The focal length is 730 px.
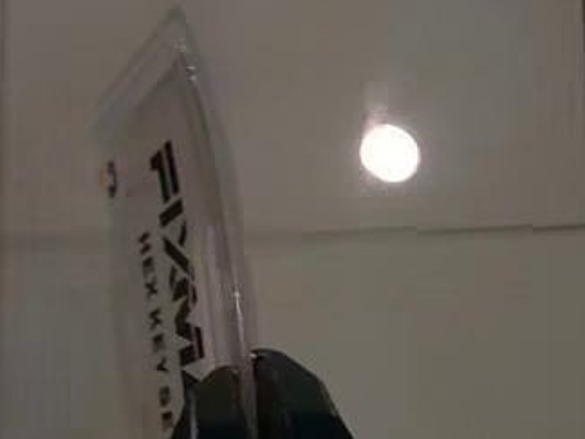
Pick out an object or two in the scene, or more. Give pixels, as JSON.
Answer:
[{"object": "clear plastic packet", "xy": [177, 248]}]

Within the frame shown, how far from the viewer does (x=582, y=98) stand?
79.7cm

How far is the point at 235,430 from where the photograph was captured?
8.2 centimetres

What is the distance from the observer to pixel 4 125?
0.762 meters

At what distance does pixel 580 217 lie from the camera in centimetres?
73.9
